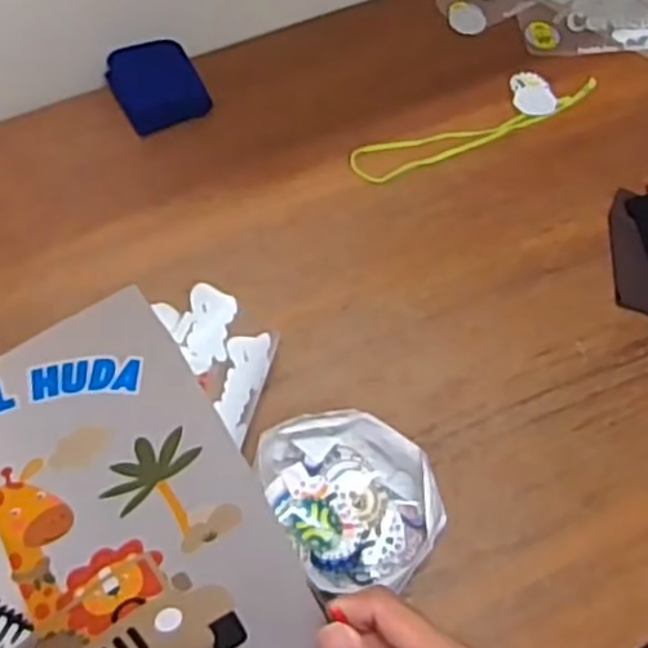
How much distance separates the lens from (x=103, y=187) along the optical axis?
103.2 centimetres

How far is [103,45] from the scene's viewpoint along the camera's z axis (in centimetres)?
110.1

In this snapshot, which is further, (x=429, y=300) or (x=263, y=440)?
(x=429, y=300)

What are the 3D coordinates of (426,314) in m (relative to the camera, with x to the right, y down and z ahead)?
(0.123, -0.012, 0.980)

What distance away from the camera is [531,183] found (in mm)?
1071

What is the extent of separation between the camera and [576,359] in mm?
959

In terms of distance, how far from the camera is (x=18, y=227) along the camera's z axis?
39.57 inches

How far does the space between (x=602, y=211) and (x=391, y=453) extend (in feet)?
1.458

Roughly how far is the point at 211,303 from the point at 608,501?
1.612 ft

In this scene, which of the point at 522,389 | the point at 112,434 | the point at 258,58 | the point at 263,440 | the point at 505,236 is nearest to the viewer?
the point at 112,434

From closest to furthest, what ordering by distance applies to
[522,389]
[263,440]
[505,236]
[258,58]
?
[263,440] < [522,389] < [505,236] < [258,58]

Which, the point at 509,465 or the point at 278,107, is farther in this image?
the point at 278,107

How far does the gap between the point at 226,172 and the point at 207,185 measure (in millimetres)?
32

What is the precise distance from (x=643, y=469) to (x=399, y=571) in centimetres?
30.0

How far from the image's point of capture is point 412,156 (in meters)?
1.075

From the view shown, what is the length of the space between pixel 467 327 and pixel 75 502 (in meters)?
0.738

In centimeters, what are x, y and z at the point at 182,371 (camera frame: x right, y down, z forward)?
(-4.9, 1.6, 28.7)

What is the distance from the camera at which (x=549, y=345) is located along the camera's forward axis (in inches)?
38.23

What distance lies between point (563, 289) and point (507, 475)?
0.842ft

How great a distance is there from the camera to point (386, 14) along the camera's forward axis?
1.205m

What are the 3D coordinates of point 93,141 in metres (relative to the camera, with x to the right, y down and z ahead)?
(-0.302, -0.239, 1.069)

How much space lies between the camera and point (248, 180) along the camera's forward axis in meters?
1.048
